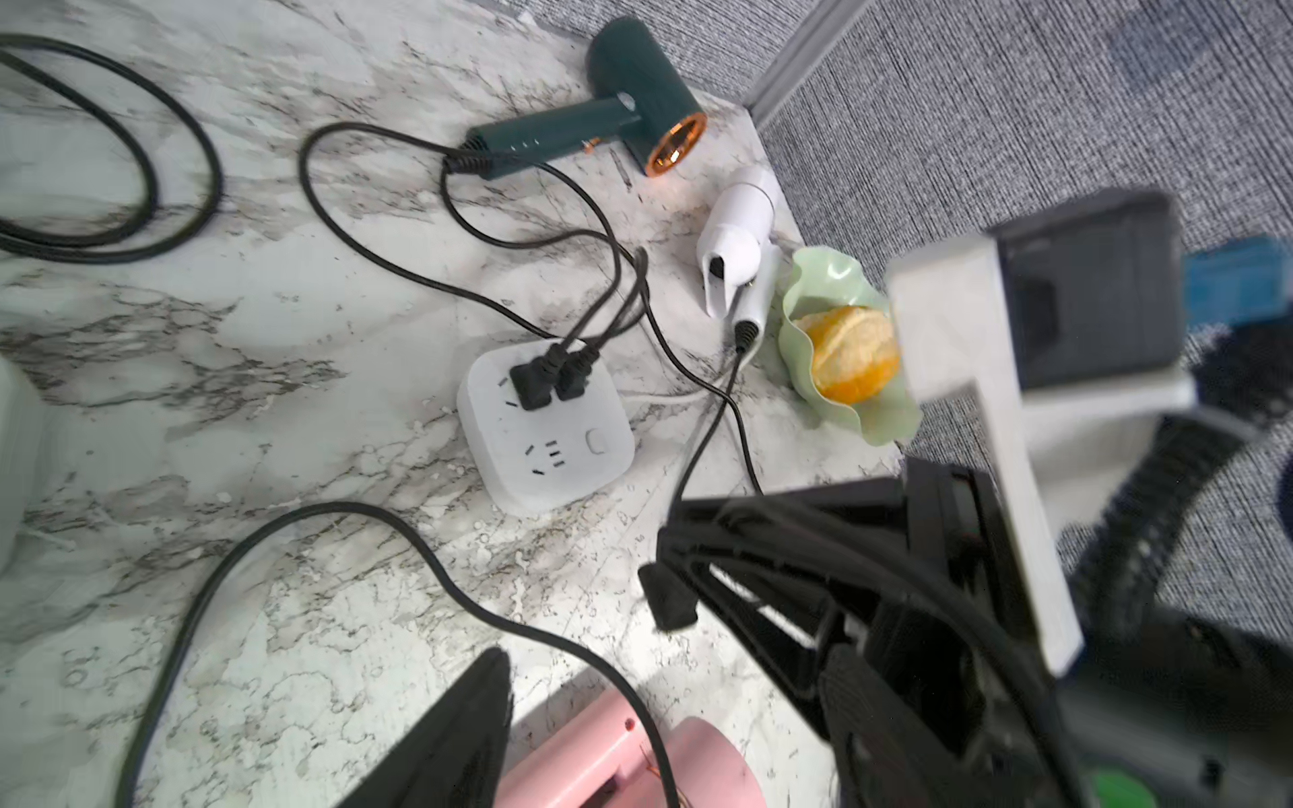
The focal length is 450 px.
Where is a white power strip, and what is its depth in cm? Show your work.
Pixel: (549, 452)
Edge pixels: (471, 449), (617, 393)
Apparent size = sqrt((617 - 471)^2 + (449 - 393)^2) = 156 px
True size: about 9.9 cm
Distance from the camera = focal length * true size / apparent size = 450 * 9.9 / 156 = 28.6 cm
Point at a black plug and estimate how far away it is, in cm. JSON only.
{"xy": [576, 372], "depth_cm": 27.1}
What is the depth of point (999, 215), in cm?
51.2
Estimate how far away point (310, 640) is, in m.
0.205
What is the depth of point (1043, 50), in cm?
46.5
